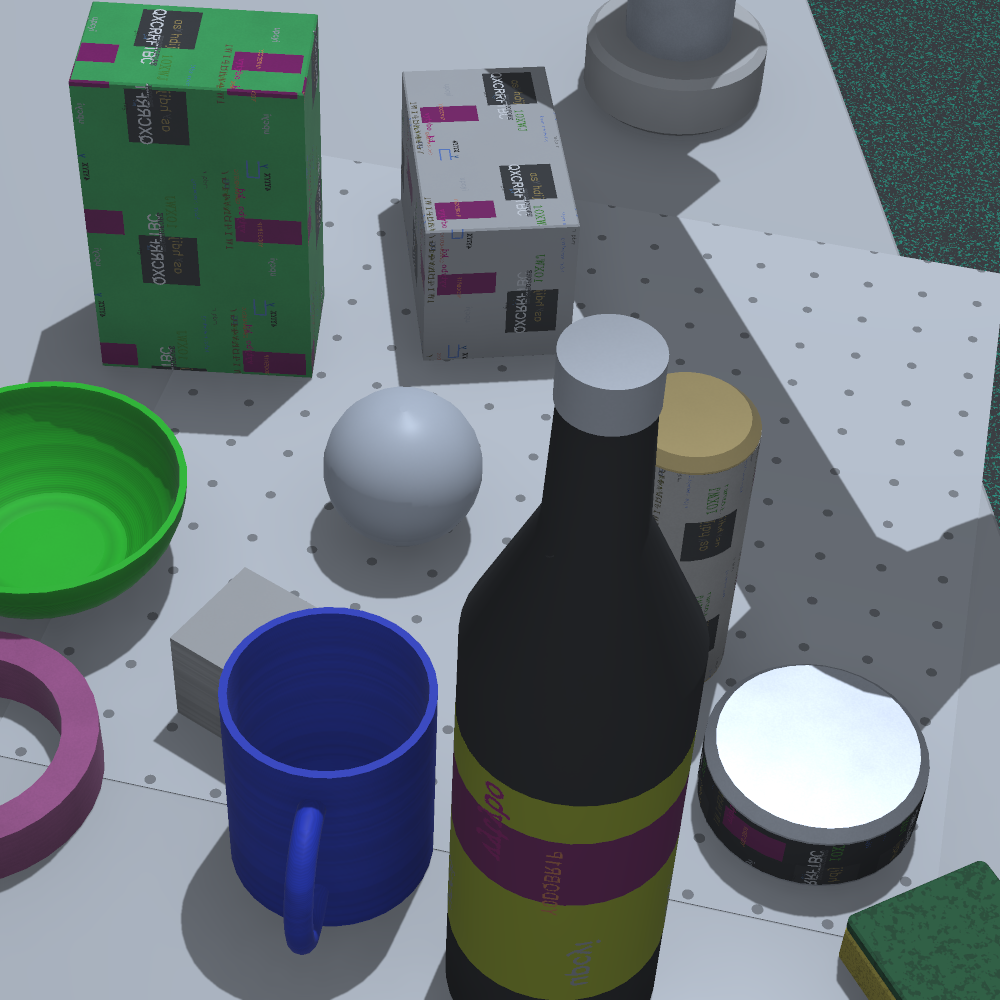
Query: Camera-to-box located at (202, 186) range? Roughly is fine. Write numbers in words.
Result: Ninety-four centimetres.
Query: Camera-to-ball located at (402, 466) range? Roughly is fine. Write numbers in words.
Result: Ninety centimetres.
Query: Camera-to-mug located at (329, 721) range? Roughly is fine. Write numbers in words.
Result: Eighty-five centimetres.
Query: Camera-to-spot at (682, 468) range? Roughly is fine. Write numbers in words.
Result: Eighty centimetres.
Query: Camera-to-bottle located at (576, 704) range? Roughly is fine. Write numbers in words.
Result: Sixty-five centimetres.
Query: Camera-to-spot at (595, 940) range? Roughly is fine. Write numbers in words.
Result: Seventy-three centimetres.
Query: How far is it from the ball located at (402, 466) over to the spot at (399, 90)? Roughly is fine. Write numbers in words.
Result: Thirty-four centimetres.
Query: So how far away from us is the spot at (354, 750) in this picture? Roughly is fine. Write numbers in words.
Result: Eighty-six centimetres.
